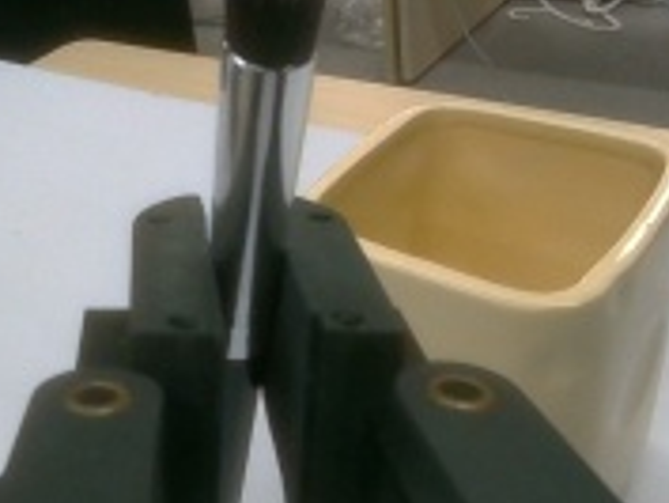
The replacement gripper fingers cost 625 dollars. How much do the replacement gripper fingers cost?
The replacement gripper fingers cost 625 dollars.
Which one is closer up, pixel (436,300) or pixel (372,455)?
pixel (372,455)
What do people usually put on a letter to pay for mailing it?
A postage stamp
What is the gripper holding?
A shiny silver rod with a black upper part
What distance separates the spot located at (258,115) from pixel (20,293)? I need it in inches. No need to be exact.
13
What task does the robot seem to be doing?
Probably putting an object into a container, or taking it out
Estimate depth: the spot located at (258,115). I need it in inches. No need to be exact.
3
Pixel (58,289) and pixel (515,364): which is further from the camera?
pixel (58,289)
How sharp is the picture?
Somewhat soft and blurry
